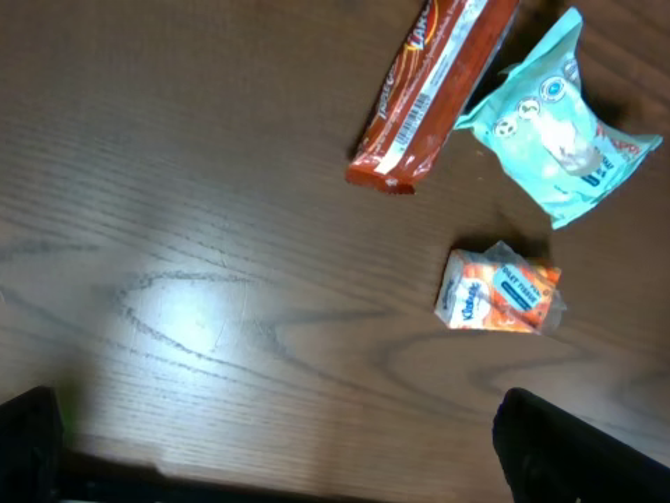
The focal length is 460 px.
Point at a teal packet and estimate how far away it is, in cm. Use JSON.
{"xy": [570, 158], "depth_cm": 26.9}
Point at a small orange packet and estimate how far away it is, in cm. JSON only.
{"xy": [499, 295], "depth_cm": 31.4}
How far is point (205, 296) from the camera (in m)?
0.323
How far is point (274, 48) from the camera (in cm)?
26.4
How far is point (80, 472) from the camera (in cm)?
37.4
